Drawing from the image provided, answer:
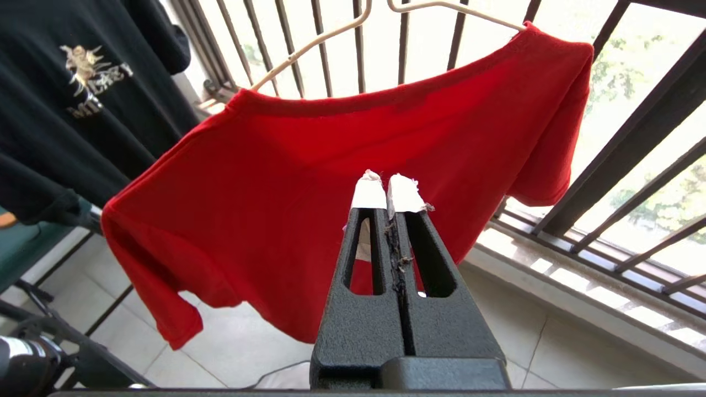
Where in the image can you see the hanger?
(309, 47)

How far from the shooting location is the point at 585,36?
0.642m

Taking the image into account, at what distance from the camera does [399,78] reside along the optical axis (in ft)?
3.184

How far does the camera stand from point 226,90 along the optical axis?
1620mm

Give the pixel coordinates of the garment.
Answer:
(331,165)
